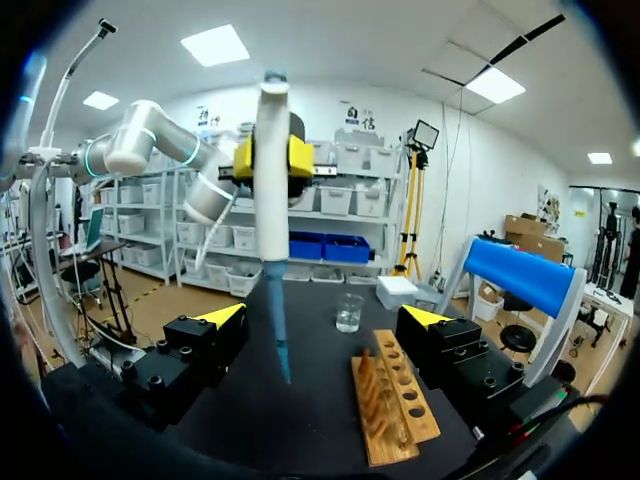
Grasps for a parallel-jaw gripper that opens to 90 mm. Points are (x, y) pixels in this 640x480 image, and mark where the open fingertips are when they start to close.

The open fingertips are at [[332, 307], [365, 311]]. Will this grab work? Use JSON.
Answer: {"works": true}

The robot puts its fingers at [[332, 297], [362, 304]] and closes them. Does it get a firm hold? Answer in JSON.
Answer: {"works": false, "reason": "slips"}

